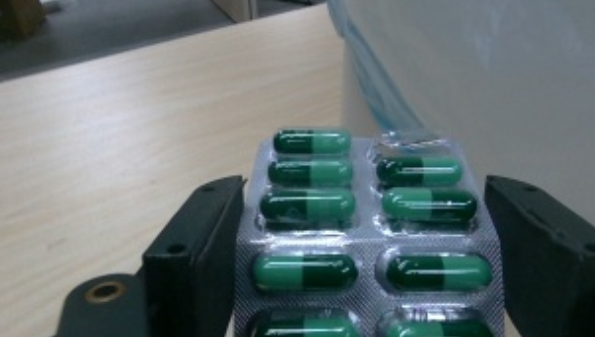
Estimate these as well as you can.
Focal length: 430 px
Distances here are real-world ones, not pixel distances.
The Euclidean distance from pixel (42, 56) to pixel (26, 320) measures 161.2 cm.
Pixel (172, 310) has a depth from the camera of 7.0 cm.
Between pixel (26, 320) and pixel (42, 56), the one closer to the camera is pixel (26, 320).
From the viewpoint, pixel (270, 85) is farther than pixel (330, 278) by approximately 30.7 cm.
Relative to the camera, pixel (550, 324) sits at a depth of 7.1 cm.
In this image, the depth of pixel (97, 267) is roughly 25.3 cm.
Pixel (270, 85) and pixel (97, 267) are 20.8 cm apart.
